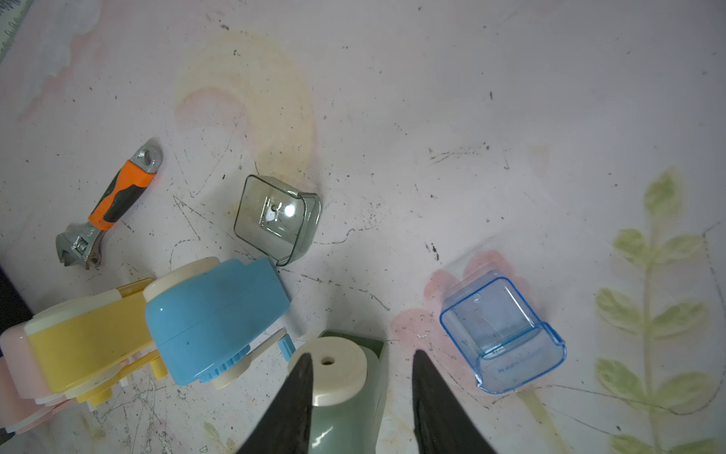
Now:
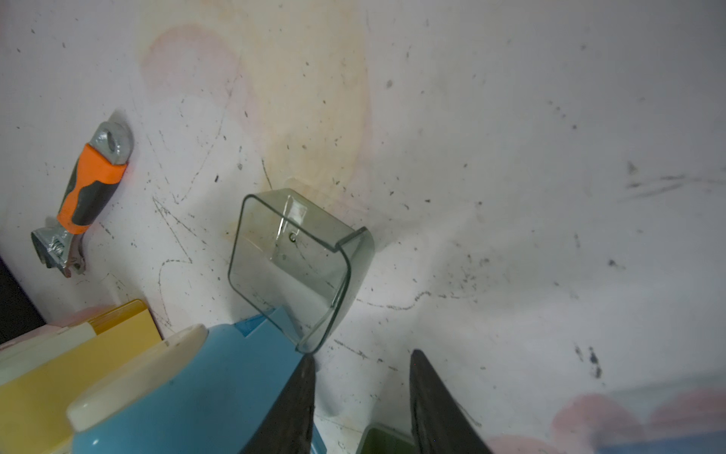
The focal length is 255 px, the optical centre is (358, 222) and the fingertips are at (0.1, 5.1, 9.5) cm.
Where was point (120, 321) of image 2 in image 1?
[139, 290]
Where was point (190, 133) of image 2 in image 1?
[206, 149]
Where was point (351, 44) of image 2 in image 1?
[304, 98]
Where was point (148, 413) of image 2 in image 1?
[192, 287]
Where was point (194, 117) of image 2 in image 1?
[211, 139]
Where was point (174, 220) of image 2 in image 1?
[189, 209]
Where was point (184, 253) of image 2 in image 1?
[194, 233]
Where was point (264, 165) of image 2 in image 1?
[256, 165]
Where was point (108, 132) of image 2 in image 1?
[146, 151]
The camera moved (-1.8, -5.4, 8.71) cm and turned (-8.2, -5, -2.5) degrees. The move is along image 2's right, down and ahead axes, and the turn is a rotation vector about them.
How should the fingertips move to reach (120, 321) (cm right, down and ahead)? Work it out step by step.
In image 1: (139, 290)
Lens distortion: small
Corrected for the turn = (139, 290) rotated by (8.2, 5, 2.5) degrees = (178, 241)
Parallax in y = 241 - 321 = -80 px
Pixels from centre = 241 - 222 = 19 px
Depth = (focal length * move down - pixels from centre * move ahead) / parallax = (255 * (-5.4) - 19 * 8.71) / (-80) = (-1377 - 165.49) / (-80) = -1542.49 / (-80) = 19.3 cm
Right of the camera: about -18.1 cm
Down from the camera: about 7.0 cm
From the fingertips = (right, down, depth) - fingertips = (-18.1, 7.0, 19.3) - (0.1, 5.1, 9.5) = (-18.2, 1.9, 9.8) cm
If I closed now, would that point be between the fingertips? no
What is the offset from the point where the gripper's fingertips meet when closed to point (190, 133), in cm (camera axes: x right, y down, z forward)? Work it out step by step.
In image 1: (206, 149)
Lens distortion: small
Corrected for the turn = (206, 149) rotated by (8.2, 5, 2.5) degrees = (232, 106)
Parallax in x = 232 - 190 = 42 px
Pixels from centre = 232 - 358 = -126 px
Depth = (focal length * move right - pixels from centre * move ahead) / parallax = (255 * (-1.8) - (-126) * 8.71) / 42 = (-459 - (-1097.46)) / 42 = 638.46 / 42 = 15.2 cm
Right of the camera: about -10.1 cm
Down from the camera: about -5.0 cm
From the fingertips = (right, down, depth) - fingertips = (-10.1, -5.0, 15.2) - (0.1, 5.1, 9.5) = (-10.2, -10.1, 5.7) cm
If I closed now, would that point be between the fingertips? no
